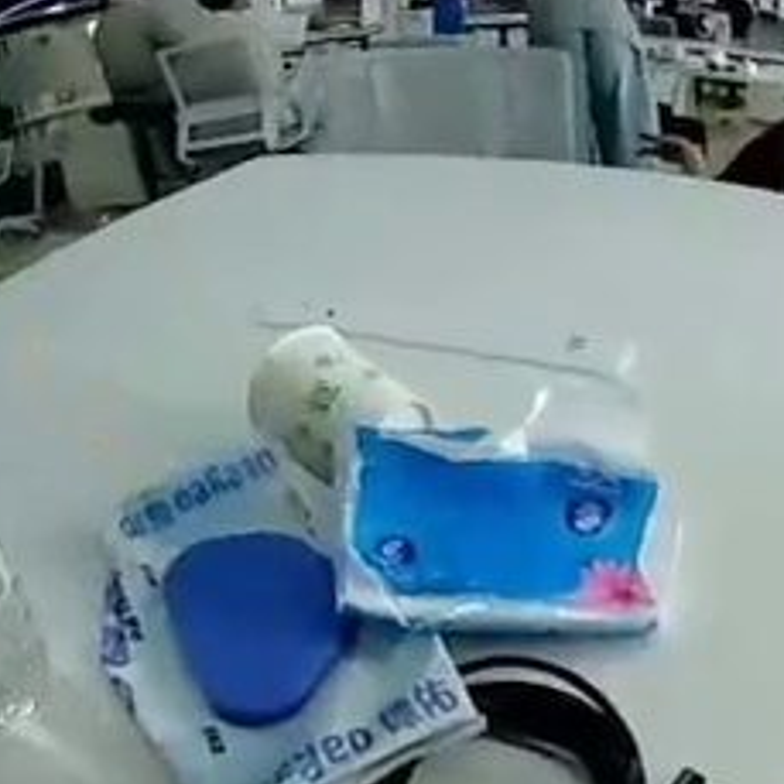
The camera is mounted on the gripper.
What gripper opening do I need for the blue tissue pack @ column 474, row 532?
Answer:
79mm.
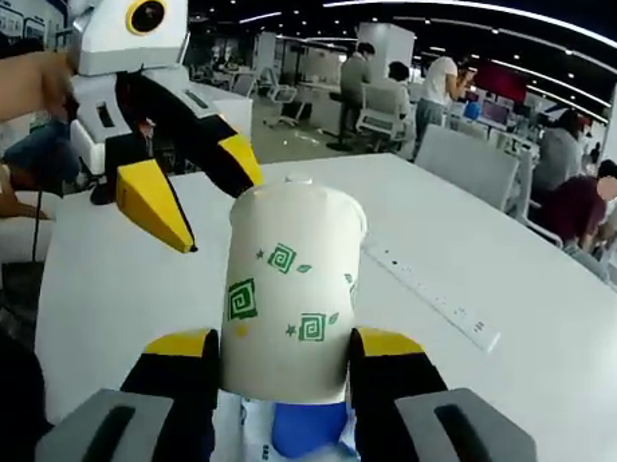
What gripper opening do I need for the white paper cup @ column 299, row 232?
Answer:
50mm.
